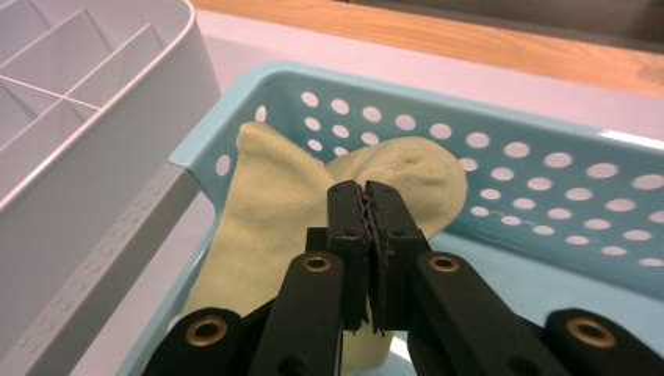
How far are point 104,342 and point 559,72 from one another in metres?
0.370

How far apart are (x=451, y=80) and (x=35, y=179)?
25.6cm

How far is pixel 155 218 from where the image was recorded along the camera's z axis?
0.116 metres

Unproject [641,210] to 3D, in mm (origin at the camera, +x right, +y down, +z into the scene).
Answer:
(121, 9, 132)

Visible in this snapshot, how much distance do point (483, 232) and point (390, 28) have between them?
0.771ft

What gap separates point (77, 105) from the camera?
189 millimetres

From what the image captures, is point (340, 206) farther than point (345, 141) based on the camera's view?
No

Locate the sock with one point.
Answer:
[274, 204]

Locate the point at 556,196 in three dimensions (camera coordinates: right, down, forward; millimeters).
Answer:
(95, 4, 143)

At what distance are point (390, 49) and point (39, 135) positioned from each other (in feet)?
0.811

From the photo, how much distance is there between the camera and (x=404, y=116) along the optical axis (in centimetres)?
14.1

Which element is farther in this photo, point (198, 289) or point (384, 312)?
point (198, 289)

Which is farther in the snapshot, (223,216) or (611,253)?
(611,253)

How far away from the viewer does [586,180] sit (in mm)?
131

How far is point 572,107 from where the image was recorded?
239 mm

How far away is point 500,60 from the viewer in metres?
0.295

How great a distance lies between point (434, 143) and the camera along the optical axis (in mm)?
135

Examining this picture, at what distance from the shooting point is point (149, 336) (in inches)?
4.92
